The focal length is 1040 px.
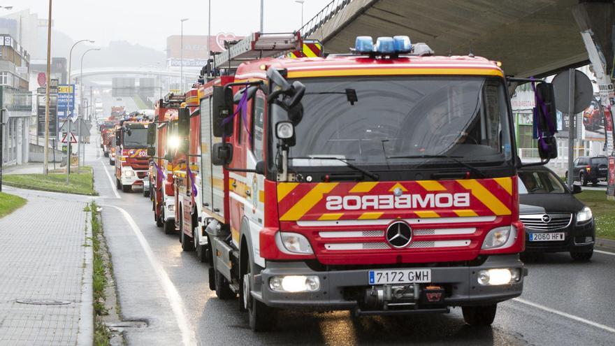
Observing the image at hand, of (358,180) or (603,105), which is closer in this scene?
(358,180)

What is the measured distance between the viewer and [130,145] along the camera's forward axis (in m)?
43.1

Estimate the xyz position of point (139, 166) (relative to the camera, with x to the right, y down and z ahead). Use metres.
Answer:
(-7.07, -0.29, 43.94)

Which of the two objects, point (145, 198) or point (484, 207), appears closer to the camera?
point (484, 207)

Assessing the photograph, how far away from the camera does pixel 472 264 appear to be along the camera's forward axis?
8.58 meters

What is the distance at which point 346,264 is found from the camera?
8398 millimetres

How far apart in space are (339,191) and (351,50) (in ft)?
5.38

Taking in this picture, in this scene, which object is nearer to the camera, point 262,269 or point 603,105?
point 262,269

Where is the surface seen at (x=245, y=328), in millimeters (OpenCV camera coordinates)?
(-590, 1481, 9969)

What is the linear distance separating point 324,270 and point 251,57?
215 inches

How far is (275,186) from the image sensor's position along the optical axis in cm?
838

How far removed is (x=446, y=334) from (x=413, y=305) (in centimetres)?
114

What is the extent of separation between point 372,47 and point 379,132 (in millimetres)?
875

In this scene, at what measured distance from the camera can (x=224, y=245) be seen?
36.2ft

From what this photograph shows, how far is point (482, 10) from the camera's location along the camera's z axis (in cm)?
3584

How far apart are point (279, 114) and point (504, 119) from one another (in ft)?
6.20

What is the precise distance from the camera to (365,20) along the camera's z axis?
43000 millimetres

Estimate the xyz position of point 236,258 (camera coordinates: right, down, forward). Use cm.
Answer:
(-71, 86, 1039)

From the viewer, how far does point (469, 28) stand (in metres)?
39.5

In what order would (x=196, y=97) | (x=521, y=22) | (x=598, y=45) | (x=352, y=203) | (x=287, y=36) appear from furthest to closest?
1. (x=521, y=22)
2. (x=598, y=45)
3. (x=196, y=97)
4. (x=287, y=36)
5. (x=352, y=203)

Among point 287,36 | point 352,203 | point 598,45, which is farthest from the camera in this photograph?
point 598,45

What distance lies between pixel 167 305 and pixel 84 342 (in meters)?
3.23

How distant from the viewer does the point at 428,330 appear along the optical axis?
958cm
